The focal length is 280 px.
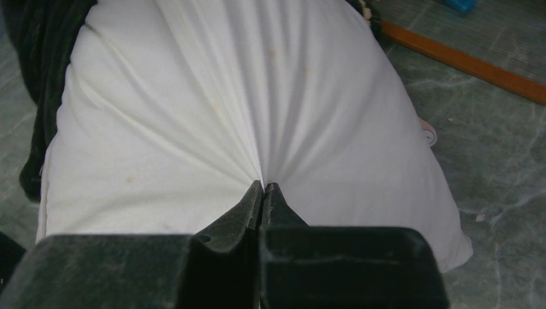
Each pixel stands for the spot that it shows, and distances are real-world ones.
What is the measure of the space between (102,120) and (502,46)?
1.679 feet

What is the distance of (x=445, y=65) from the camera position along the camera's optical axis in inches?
16.01

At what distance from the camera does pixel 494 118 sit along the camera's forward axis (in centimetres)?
37.5

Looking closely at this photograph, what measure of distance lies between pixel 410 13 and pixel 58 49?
1.518 ft

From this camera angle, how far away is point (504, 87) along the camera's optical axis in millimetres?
380

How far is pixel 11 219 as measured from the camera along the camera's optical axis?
0.442 metres

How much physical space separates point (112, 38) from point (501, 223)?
45.1cm

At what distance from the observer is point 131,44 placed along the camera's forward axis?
0.201 m

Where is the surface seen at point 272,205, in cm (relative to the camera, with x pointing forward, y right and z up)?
(10.5, -0.2, -1.9)

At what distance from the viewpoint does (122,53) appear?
20.0 cm

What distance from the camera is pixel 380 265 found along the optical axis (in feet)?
0.103

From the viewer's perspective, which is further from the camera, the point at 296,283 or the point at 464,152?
the point at 464,152

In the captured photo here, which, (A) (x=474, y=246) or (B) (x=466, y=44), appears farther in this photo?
(B) (x=466, y=44)

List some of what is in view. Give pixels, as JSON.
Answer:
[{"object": "pillow", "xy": [193, 103]}]

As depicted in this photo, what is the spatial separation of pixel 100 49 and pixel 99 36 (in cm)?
1.2

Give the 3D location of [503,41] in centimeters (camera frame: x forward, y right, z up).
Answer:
(40.2, 32.8, 16.3)

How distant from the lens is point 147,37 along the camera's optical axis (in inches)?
7.95
